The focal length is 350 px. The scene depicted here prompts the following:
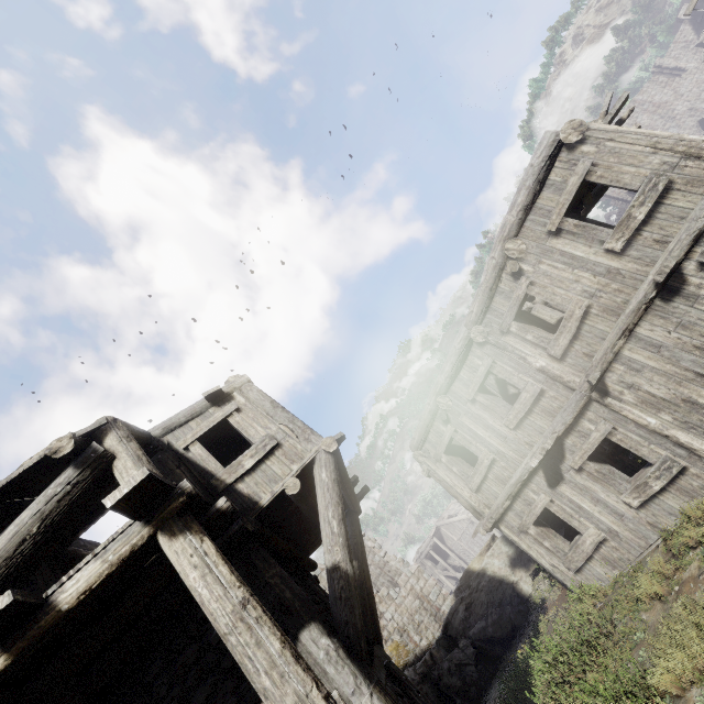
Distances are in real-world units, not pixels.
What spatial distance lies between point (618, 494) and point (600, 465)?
2.11ft

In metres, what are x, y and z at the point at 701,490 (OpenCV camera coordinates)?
(6.59, 2.60, 6.64)

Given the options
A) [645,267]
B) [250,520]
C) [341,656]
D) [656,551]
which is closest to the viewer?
[341,656]

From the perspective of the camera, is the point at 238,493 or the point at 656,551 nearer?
the point at 238,493

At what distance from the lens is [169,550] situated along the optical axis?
3896 mm

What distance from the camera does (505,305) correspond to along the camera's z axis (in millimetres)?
8281

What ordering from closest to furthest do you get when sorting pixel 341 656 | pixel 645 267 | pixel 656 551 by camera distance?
pixel 341 656 → pixel 645 267 → pixel 656 551

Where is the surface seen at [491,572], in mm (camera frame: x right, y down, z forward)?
(5710, 9051, 14445)

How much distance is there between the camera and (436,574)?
152 feet

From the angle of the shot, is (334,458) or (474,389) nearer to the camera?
(334,458)

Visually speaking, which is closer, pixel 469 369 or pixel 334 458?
pixel 334 458

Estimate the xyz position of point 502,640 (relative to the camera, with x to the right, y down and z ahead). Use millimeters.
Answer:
(5172, 9946, 12125)

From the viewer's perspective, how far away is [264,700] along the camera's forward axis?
122 inches

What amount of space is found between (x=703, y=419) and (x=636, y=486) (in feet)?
6.05

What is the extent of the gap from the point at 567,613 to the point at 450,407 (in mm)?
5628

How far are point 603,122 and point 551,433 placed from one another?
758 cm

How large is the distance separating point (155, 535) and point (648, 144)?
9.49 m

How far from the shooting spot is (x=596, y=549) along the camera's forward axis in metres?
8.09

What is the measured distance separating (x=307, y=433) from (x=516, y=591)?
12570 mm

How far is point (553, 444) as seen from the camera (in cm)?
816

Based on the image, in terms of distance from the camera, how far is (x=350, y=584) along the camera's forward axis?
545 centimetres

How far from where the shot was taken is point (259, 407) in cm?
762

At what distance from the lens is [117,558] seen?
3.84 meters
